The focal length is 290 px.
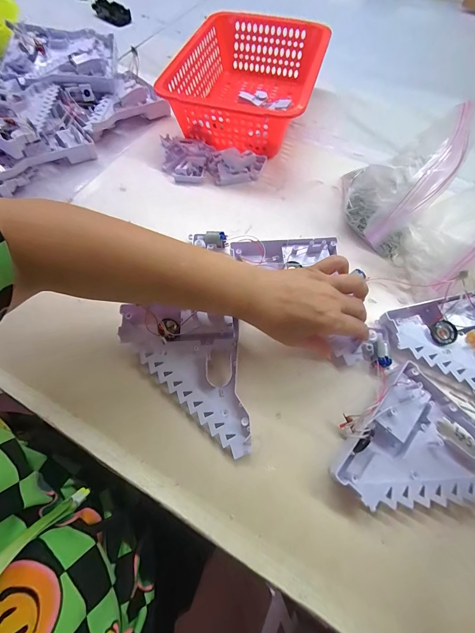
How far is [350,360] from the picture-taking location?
32.3cm

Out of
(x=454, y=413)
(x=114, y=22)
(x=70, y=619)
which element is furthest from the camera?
(x=114, y=22)

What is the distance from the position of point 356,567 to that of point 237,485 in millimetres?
115

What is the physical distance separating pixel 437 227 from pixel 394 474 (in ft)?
0.93

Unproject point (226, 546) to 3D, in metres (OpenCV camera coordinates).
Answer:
(-0.010, 0.196, 0.260)

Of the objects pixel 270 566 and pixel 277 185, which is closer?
pixel 270 566

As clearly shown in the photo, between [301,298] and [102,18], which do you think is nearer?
[301,298]

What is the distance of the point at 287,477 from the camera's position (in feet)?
0.94

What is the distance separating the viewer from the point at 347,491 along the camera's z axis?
28.2cm

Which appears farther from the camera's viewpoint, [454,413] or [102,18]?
[102,18]

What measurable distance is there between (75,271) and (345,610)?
13.62 inches

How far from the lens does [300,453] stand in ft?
0.97

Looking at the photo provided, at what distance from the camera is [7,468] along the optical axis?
227 mm

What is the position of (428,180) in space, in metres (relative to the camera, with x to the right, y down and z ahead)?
(0.204, -0.146, 0.308)

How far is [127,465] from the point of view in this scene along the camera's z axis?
28.5cm

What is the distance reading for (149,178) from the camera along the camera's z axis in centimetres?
45.3

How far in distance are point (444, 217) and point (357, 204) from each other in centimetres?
10.1

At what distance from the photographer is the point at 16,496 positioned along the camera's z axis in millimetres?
226

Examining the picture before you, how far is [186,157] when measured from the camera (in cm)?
45.6

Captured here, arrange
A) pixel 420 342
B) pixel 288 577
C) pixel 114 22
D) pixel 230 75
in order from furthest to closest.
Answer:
pixel 114 22
pixel 230 75
pixel 420 342
pixel 288 577

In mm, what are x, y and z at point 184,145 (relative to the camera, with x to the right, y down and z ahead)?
(-88, -286, 469)

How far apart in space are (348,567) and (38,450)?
32.3 centimetres

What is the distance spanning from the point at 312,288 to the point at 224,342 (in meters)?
0.12
